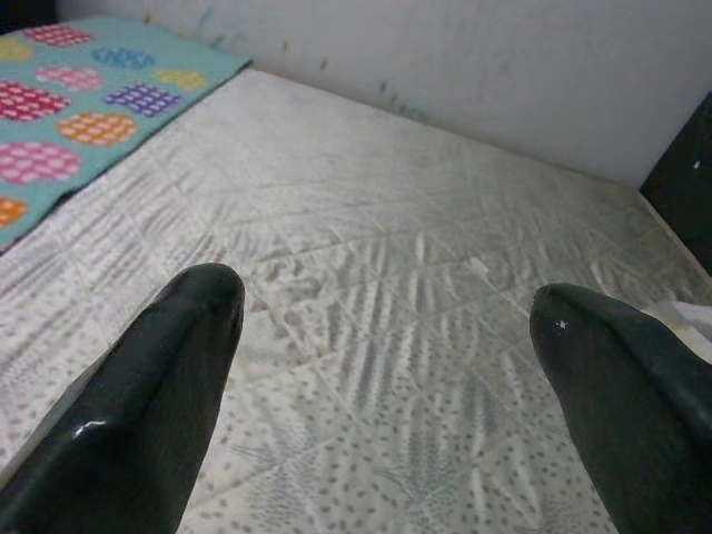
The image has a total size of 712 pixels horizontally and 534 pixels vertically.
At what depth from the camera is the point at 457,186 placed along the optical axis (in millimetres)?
1054

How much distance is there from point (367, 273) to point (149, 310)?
2.096ft

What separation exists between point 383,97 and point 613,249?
744 mm

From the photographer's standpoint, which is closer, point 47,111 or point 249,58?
point 47,111

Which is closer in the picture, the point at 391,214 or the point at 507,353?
the point at 507,353

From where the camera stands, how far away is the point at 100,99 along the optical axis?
2.922ft

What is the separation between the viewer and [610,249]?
102.3 cm

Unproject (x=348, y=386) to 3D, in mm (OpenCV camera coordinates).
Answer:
(-16, 141, 539)

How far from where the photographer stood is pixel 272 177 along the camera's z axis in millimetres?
855

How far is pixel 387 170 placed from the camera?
39.90 inches

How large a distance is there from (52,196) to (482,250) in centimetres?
71.0

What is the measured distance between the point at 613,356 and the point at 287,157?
0.912 metres

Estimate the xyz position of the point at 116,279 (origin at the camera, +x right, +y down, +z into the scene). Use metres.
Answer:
(-0.308, 0.015, 0.564)

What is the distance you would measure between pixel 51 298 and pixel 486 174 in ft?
3.181

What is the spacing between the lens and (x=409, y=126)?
50.15 inches

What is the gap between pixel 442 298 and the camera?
2.355ft

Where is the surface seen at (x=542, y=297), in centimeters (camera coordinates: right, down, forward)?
(3.9, 0.6, 9.8)

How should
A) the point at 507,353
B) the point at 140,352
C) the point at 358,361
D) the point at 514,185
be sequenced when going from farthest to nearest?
the point at 514,185, the point at 507,353, the point at 358,361, the point at 140,352

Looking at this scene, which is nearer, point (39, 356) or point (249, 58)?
point (39, 356)

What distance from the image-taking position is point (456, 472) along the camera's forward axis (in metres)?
0.492

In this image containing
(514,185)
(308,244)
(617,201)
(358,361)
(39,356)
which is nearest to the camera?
(39,356)

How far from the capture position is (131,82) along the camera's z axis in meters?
0.980

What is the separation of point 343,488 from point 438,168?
831 mm
